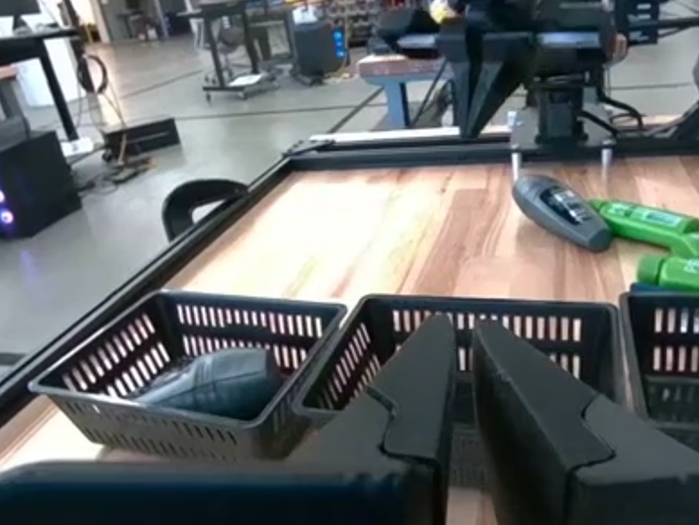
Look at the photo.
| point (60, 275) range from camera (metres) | 2.82 |
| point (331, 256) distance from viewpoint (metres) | 0.58 |
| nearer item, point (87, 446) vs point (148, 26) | point (87, 446) |
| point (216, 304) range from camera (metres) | 0.44 |
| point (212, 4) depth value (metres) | 4.34 |
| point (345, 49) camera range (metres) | 4.59 |
